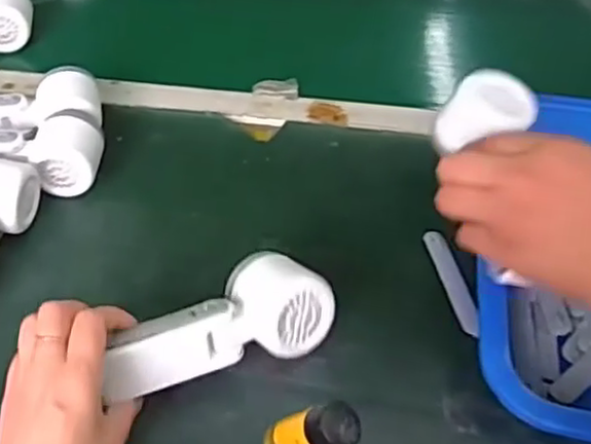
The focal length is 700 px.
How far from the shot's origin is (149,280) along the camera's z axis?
1.771 ft

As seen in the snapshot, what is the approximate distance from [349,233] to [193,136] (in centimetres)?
17.9

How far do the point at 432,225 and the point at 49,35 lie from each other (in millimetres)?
563

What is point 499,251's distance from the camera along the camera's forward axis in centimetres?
47.3

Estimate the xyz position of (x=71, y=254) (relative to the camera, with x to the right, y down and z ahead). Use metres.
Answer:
(-0.182, 0.027, 0.547)

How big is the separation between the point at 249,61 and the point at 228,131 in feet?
1.321

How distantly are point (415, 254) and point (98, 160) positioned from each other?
27.0 cm

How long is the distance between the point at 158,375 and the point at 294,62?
0.702 meters

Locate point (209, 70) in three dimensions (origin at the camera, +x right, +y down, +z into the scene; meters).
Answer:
(-0.129, -0.224, 1.022)

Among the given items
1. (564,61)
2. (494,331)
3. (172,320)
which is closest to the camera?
(172,320)

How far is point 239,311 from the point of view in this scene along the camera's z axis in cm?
46.6

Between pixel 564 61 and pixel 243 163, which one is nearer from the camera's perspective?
pixel 243 163

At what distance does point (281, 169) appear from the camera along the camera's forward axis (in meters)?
0.633

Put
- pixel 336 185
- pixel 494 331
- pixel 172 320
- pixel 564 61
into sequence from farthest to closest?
pixel 564 61 > pixel 336 185 > pixel 494 331 > pixel 172 320

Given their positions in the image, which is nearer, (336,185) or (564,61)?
(336,185)

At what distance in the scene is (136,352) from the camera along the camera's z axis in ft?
1.417

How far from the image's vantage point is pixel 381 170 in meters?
0.628

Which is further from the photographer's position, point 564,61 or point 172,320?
point 564,61

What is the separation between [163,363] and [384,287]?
0.192m

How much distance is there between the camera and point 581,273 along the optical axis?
453 millimetres

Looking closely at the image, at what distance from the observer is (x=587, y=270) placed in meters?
0.451

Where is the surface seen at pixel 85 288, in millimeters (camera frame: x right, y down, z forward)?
(-163, 52, 528)

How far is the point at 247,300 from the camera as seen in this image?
18.60 inches
